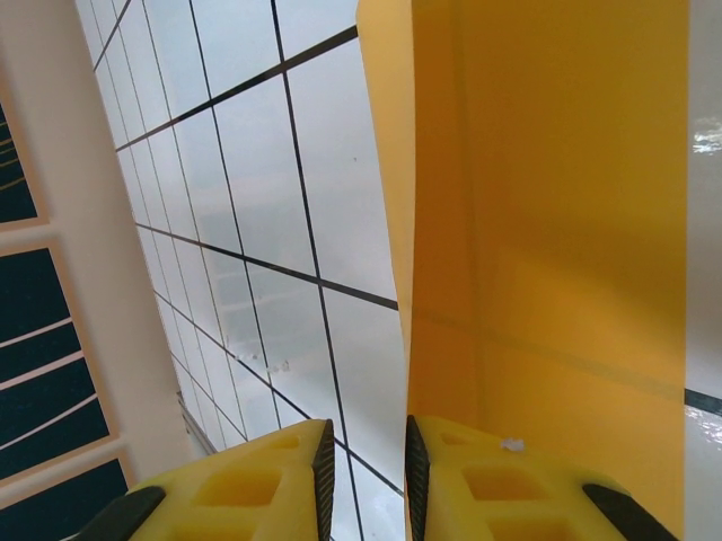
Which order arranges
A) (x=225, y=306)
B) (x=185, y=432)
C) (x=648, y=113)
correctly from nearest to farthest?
1. (x=648, y=113)
2. (x=225, y=306)
3. (x=185, y=432)

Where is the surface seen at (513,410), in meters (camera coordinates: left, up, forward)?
(-0.048, -0.043, 0.140)

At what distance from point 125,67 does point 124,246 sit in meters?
0.297

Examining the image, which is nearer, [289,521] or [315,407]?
[289,521]

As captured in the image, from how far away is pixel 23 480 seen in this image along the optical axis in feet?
2.085

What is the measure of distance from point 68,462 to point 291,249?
2.167 feet

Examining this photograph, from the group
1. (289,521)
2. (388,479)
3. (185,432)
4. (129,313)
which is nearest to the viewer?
(289,521)

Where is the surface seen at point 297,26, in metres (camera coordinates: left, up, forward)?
(0.026, 0.100, 0.178)

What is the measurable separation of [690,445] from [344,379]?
0.510ft

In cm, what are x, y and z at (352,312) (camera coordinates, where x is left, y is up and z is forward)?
(0.4, -1.7, 20.5)

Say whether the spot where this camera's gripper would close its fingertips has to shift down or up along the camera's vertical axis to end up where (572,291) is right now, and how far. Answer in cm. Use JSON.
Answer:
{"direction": "up", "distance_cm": 3.0}

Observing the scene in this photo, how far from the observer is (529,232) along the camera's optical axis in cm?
11.7

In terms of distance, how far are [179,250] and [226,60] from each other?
10.08 inches

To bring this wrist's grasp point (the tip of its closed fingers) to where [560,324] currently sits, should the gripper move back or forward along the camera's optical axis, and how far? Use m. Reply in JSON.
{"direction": "forward", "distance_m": 0.025}

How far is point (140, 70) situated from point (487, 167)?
38.2cm

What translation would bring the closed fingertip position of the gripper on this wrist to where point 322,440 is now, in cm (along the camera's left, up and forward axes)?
(0.9, 0.5, -1.3)

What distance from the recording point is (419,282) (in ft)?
0.525

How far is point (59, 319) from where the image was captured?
0.627 m

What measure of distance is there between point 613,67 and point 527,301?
61 mm

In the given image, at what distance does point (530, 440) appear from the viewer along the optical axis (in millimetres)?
137

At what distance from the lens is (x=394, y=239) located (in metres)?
0.166

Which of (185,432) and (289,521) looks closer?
(289,521)

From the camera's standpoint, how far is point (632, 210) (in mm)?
95

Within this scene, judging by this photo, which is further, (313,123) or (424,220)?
(313,123)

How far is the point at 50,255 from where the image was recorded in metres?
0.609

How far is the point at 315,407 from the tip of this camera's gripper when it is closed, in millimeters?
187

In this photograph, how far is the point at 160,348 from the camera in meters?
0.705
